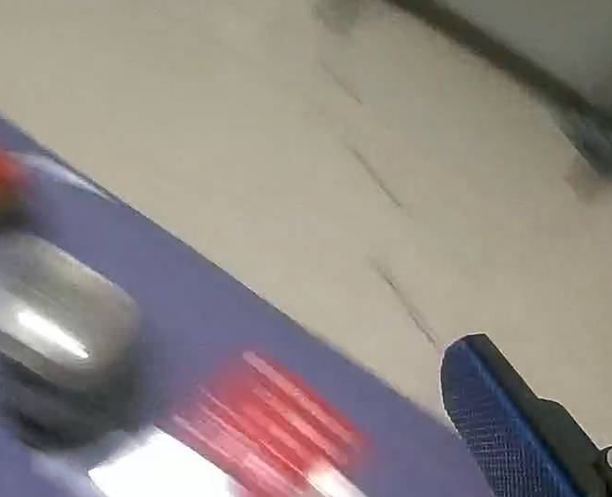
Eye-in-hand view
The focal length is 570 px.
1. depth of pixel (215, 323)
0.391m
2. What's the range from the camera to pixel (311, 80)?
1.351m
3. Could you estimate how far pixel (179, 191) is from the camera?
1.000m
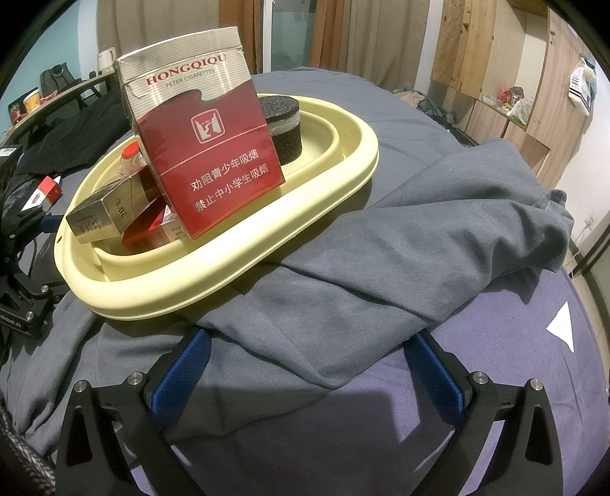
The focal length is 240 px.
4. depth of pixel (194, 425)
0.086m
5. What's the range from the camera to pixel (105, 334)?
0.108m
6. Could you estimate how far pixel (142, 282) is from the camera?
0.087m
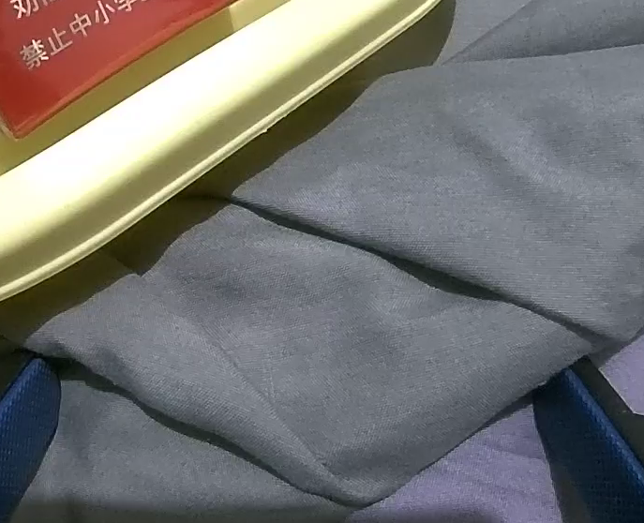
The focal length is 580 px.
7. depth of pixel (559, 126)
0.119m
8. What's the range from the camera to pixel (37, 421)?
0.102m
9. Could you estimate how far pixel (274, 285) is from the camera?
0.116m
